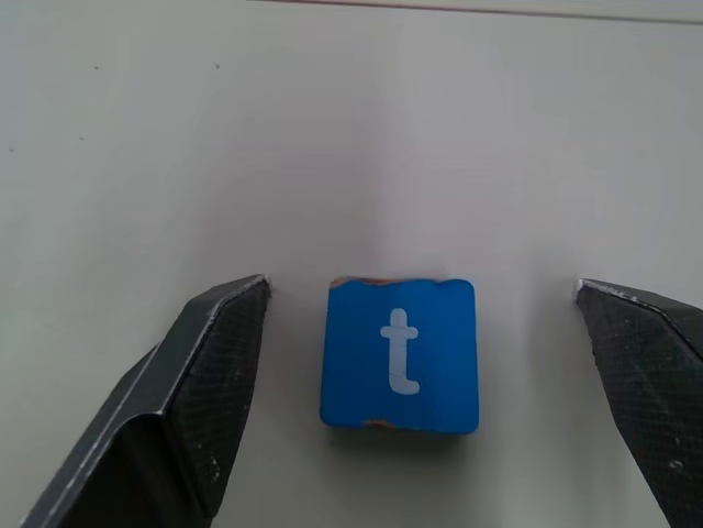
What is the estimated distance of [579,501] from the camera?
87 mm

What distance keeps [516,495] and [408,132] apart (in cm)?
9.6

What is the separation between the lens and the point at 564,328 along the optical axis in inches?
4.02

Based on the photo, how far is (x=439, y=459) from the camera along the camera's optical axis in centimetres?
9.2

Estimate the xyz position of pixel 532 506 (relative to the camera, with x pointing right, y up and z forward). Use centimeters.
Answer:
(3.8, -4.9, 8.7)

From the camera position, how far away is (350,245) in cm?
11.3

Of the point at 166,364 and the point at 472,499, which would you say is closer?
the point at 166,364

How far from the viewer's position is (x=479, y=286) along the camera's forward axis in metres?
0.11

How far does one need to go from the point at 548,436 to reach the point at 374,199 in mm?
70

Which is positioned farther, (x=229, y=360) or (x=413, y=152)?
(x=413, y=152)

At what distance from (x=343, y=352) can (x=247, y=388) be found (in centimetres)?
2.0

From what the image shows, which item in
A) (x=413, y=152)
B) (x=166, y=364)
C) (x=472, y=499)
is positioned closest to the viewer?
(x=166, y=364)

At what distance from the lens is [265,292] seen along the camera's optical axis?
0.10 meters

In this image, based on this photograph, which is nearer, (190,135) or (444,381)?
(444,381)

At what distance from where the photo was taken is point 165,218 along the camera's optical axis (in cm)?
11.6

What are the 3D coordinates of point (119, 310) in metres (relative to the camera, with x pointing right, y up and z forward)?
(-0.056, -0.012, 0.106)

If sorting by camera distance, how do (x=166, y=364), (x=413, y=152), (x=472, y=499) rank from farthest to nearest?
(x=413, y=152), (x=472, y=499), (x=166, y=364)

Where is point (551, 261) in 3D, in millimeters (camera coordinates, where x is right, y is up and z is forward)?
(52, 1, 109)

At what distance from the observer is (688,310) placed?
7.0cm

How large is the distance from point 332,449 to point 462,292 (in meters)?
0.04

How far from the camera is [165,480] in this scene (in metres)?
0.06

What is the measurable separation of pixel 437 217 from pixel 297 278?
4.1cm
